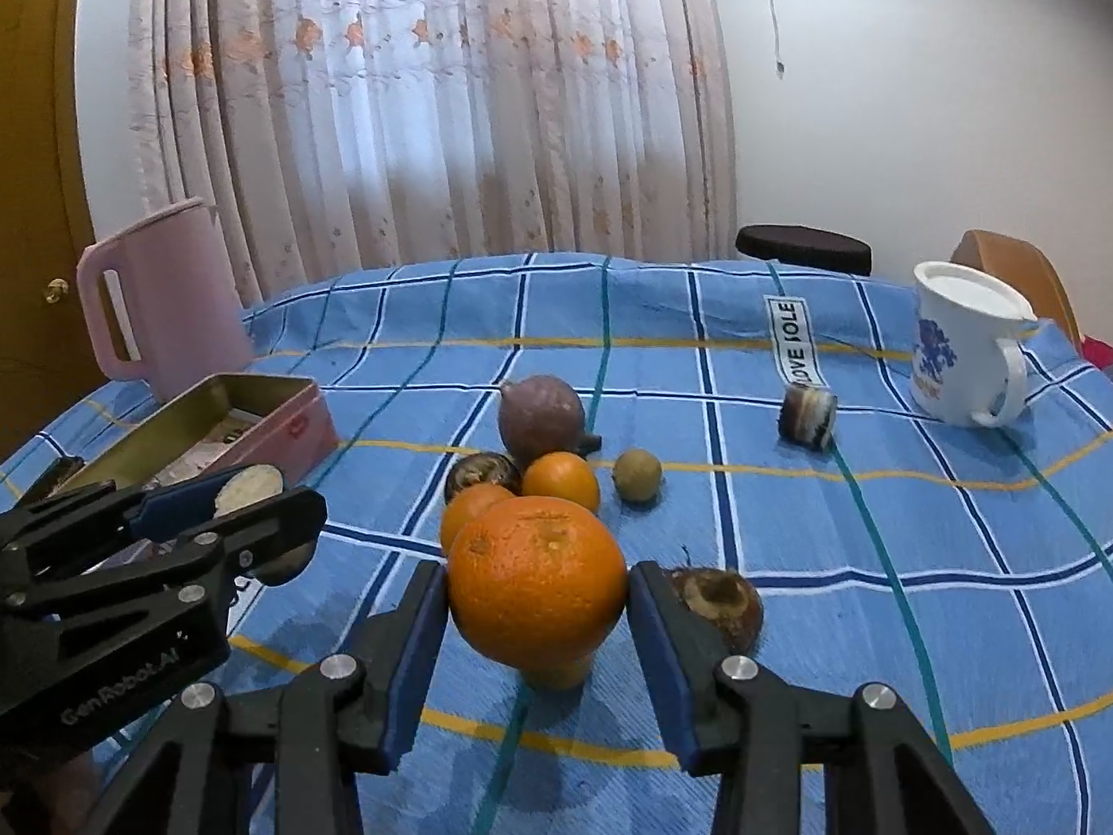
Planning a pinch grasp on the large orange at pixel (535, 568): how wide is it?
A: 4.1 cm B: 15.6 cm C: 8.0 cm

A: 4.1 cm

Find the depth of the large orange at pixel (535, 568).
A: 10.4 cm B: 40.8 cm C: 25.9 cm D: 16.4 cm

A: 10.4 cm

Depth to the pink jug at pixel (181, 306), please.
A: 11.4 cm B: 77.8 cm C: 21.7 cm D: 41.0 cm

D: 41.0 cm

